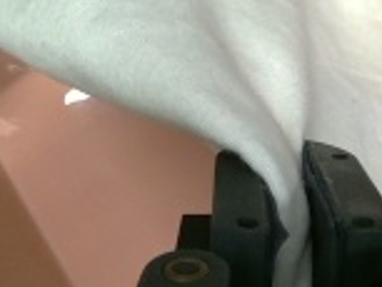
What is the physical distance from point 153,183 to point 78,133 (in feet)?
0.110

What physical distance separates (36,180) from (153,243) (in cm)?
5.0

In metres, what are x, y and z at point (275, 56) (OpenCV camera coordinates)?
(0.019, -0.019, 0.118)

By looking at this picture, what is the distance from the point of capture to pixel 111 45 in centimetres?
10.8

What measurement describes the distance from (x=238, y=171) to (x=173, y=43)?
0.093 ft

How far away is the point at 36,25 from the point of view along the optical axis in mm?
116

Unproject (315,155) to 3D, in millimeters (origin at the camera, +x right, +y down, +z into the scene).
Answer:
(24, 2, 101)

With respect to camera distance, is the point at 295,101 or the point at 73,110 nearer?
the point at 295,101

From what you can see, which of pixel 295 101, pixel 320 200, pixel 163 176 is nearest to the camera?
pixel 320 200

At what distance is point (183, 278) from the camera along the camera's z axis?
7.1 centimetres

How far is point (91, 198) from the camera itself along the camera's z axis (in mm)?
204

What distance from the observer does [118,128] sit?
0.201 metres

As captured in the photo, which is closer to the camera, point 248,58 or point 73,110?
point 248,58

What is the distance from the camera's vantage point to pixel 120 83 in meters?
0.108

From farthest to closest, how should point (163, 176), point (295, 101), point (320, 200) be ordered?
1. point (163, 176)
2. point (295, 101)
3. point (320, 200)

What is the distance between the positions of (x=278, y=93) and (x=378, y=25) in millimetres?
62

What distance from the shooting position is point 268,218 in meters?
0.084

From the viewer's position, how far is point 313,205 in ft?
0.306

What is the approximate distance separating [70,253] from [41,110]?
5.4cm

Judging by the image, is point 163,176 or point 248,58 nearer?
point 248,58

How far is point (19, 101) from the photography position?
0.687 feet

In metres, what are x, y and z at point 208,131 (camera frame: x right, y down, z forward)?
(0.004, -0.002, 0.102)
